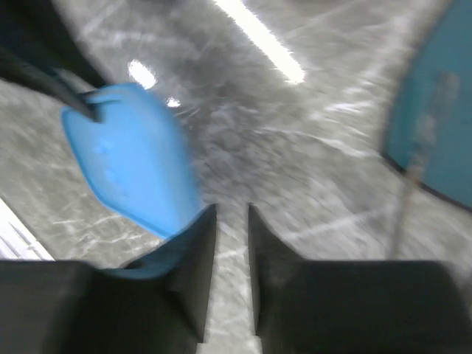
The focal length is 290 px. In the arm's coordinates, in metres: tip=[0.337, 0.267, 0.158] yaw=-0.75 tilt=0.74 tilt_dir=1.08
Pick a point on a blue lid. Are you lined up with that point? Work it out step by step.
Blue lid: at (133, 160)
Where the gripper would land, going straight down: (270, 170)
Error right in the image ~ -0.072 m
Error up in the image ~ 0.022 m
Image right, in the arm's axes = (cos(yaw), sin(yaw)) = (cos(-0.75), sin(-0.75)) = (0.732, -0.682)
Image up, in the arm's axes = (-sin(yaw), cos(yaw)) = (0.682, 0.732)
Move = error right * image right + error up * image up = -0.072 * (0.732, -0.682) + 0.022 * (0.682, 0.732) = (-0.038, 0.065) m
Goal = tip + move = (0.337, 0.267) + (-0.038, 0.065) = (0.299, 0.332) m
Length of the move = sqrt((-0.038)**2 + 0.065**2) = 0.075 m
Lined up (within 0.02 m)? 0.075 >= 0.02, so no
